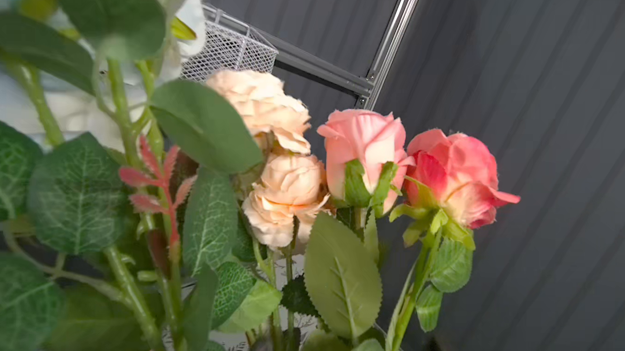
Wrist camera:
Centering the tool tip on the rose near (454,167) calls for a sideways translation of 0.068 m to the right.
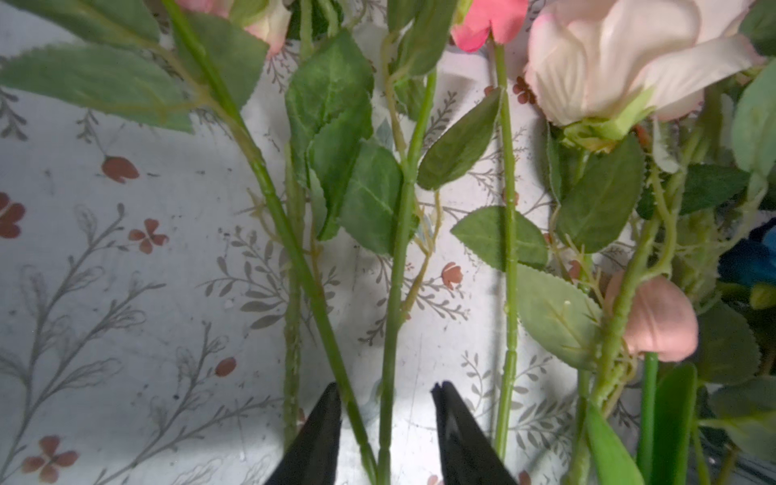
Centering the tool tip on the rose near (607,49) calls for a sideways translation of 0.091 m to the right.
